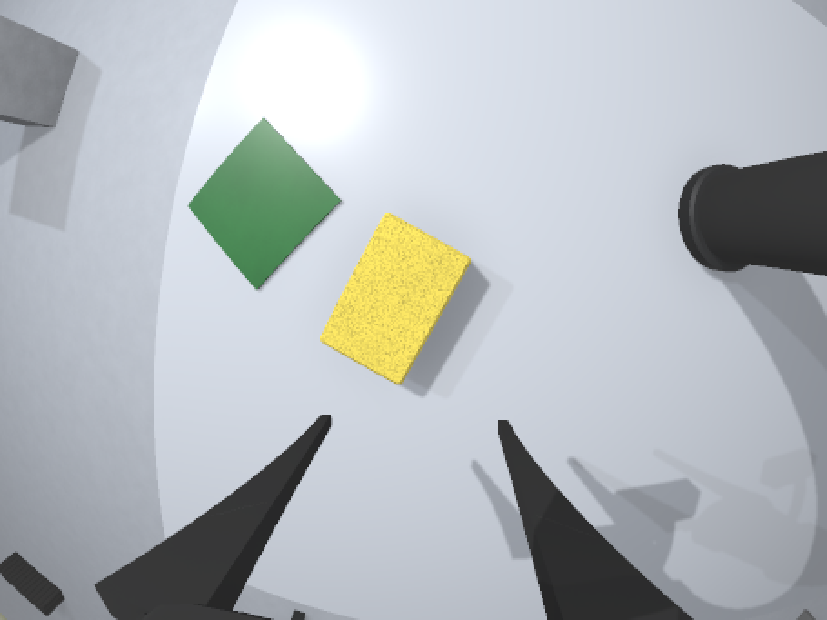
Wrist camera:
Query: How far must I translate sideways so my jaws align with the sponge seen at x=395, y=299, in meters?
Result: Left: 0.019 meters
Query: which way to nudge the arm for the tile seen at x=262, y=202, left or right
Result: Left
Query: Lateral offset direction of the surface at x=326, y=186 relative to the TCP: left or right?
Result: Left
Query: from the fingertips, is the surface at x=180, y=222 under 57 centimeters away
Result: Yes
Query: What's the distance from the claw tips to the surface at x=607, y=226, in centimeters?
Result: 22.0 centimeters
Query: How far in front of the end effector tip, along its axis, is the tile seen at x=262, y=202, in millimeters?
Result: 146 millimeters
